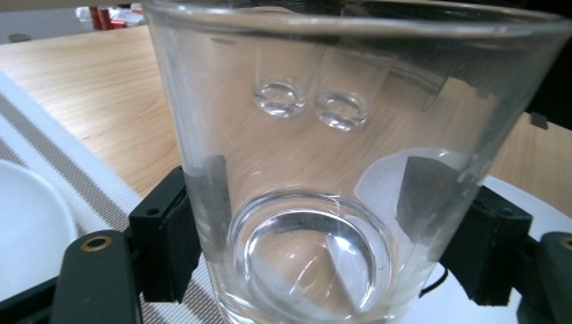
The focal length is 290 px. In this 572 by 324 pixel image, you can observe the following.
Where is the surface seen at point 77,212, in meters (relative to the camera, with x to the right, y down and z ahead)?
(-0.129, 0.032, 0.180)

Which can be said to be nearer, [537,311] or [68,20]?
[537,311]

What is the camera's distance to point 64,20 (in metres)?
1.916

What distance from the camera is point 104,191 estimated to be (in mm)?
196

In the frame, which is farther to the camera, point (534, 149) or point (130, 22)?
point (130, 22)

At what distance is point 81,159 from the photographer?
8.36 inches

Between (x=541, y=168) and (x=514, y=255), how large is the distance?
341 millimetres

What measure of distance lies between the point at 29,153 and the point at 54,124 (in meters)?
0.036

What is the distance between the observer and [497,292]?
2.76 inches

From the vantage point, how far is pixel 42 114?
0.794 ft

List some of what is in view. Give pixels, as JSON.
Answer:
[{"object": "glass", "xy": [323, 168]}]

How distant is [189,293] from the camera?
156 millimetres

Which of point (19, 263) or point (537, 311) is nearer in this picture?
point (537, 311)

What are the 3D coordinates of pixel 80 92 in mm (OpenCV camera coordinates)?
(-194, -66, 275)

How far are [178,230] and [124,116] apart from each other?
0.738 ft

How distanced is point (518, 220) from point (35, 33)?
7.748ft

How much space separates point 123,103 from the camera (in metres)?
0.274

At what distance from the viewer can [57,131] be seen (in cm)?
23.0
